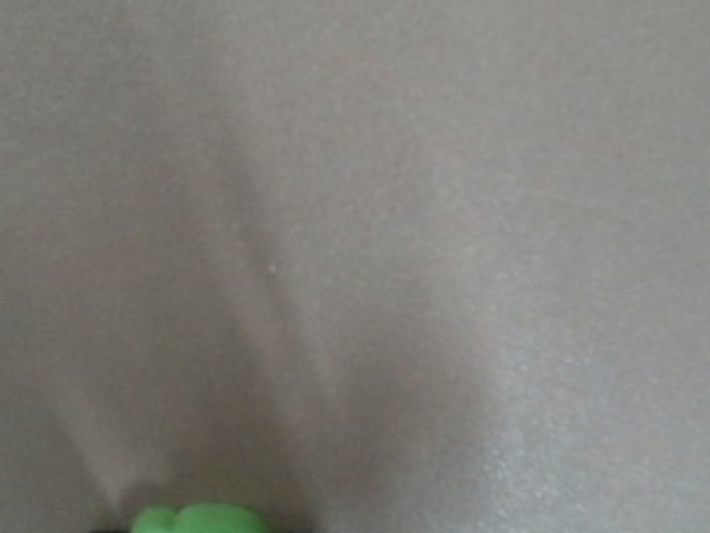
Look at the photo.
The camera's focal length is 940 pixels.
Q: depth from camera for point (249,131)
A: Approximately 14.1 centimeters.
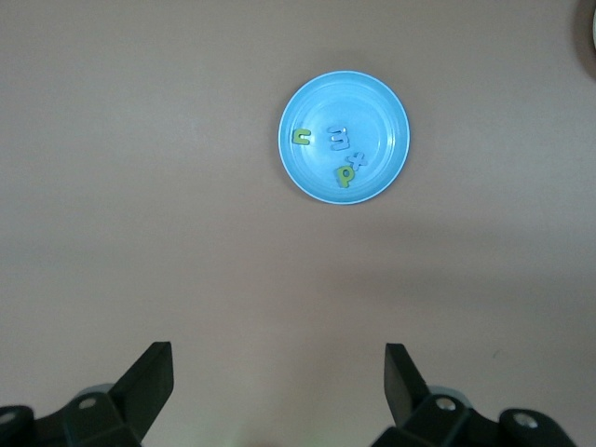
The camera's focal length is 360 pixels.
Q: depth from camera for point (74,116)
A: Approximately 57.9 centimeters.
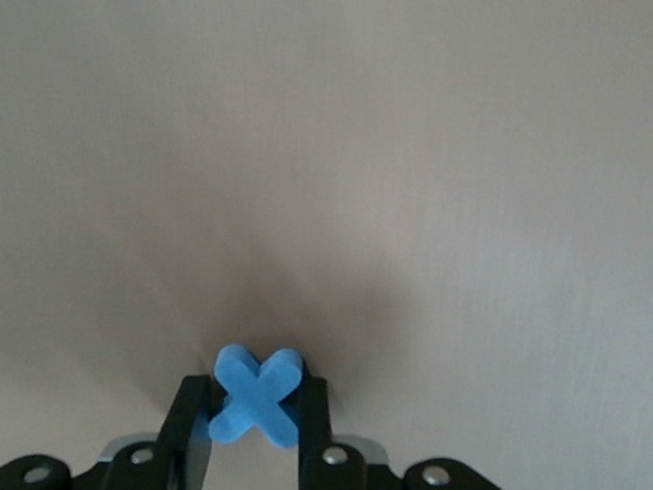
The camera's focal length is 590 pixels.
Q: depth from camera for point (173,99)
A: Approximately 14.4 centimeters.
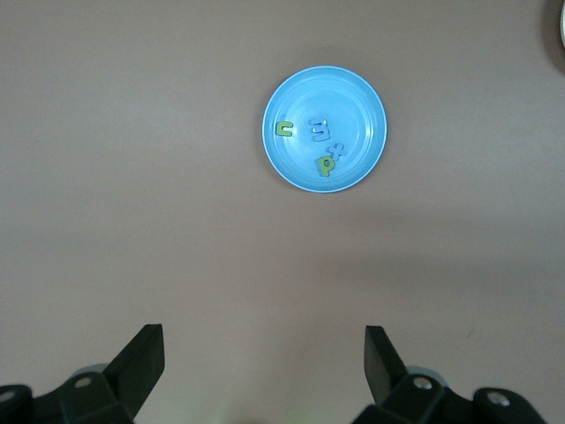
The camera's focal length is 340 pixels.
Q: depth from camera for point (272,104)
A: Approximately 54.9 centimeters.
